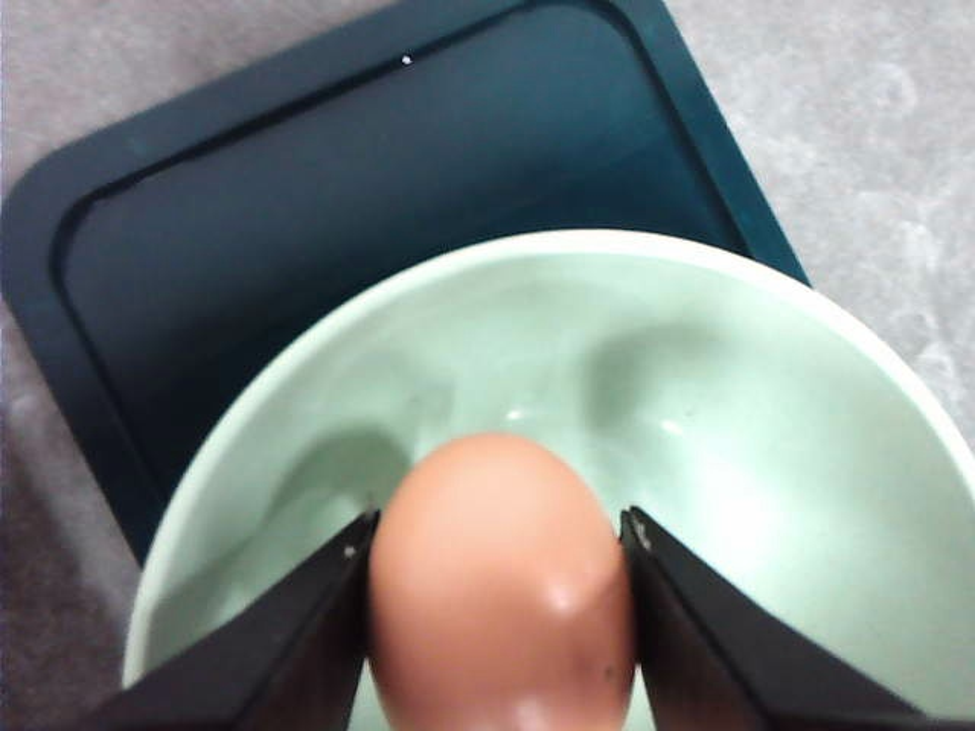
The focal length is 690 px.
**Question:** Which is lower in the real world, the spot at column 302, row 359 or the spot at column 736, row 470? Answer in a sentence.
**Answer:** Of the spot at column 302, row 359 and the spot at column 736, row 470, the spot at column 736, row 470 is lower.

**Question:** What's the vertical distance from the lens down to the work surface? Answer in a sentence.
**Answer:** The lens's height over the work surface is 6.4 inches.

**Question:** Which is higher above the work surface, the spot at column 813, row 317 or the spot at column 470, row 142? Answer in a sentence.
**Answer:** Of the spot at column 813, row 317 and the spot at column 470, row 142, the spot at column 813, row 317 is higher.

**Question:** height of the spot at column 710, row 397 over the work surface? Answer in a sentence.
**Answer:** Relative to the work surface, the height of the spot at column 710, row 397 is 1.1 inches.

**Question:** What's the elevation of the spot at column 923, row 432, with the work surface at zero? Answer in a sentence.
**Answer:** Relative to the work surface, the height of the spot at column 923, row 432 is 2.4 inches.

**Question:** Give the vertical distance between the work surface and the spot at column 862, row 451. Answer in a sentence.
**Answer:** The spot at column 862, row 451 is 1.9 inches above the work surface.

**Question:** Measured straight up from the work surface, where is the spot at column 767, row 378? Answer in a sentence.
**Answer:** Relative to the work surface, the height of the spot at column 767, row 378 is 1.6 inches.

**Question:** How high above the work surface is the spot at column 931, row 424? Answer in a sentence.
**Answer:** Relative to the work surface, the height of the spot at column 931, row 424 is 2.4 inches.

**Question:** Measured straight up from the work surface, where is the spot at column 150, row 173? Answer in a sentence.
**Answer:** Measured up from the work surface, the spot at column 150, row 173 is at 0.0 inches.

